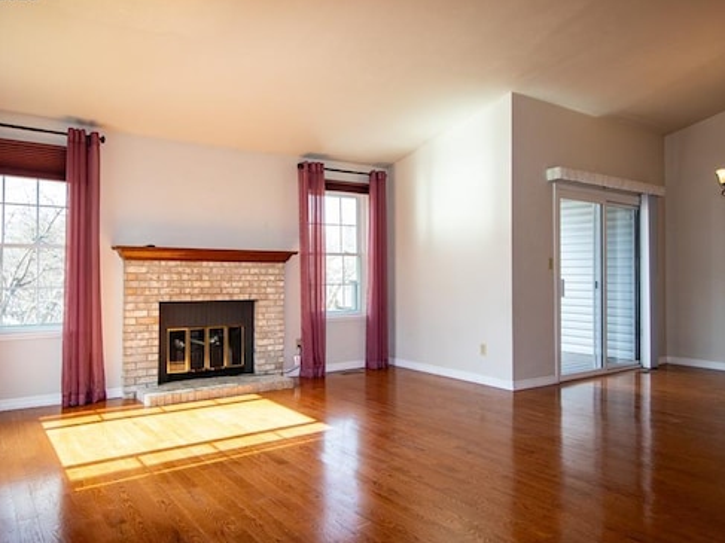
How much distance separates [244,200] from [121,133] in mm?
1424

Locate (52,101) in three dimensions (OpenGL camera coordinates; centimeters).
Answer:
(-263, 144, -430)

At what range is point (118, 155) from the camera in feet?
16.3

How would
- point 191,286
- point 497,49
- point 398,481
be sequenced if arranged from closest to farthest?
1. point 398,481
2. point 497,49
3. point 191,286

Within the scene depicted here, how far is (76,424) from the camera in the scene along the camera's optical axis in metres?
4.00

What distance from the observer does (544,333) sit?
5.63 metres

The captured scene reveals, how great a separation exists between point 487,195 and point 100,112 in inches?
152

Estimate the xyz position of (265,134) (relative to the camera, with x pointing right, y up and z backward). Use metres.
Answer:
(-1.02, 1.44, -5.46)

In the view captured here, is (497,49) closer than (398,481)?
No

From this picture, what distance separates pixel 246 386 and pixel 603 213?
4556 mm

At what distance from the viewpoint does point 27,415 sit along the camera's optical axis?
4.23 m

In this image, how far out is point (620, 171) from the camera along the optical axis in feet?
21.5

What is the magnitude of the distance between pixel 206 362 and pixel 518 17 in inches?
169

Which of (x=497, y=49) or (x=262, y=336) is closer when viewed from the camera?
(x=497, y=49)

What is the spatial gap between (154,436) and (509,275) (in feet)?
11.8

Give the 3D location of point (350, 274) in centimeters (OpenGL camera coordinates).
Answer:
(-16, -4, -678)

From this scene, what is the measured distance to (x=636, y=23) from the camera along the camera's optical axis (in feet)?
14.4

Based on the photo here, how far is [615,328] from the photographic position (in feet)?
22.1

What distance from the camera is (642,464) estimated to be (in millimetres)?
3310

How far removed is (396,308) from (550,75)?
3226mm

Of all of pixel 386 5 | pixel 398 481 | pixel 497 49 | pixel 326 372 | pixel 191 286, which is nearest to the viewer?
pixel 398 481

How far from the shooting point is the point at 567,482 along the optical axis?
9.84 ft
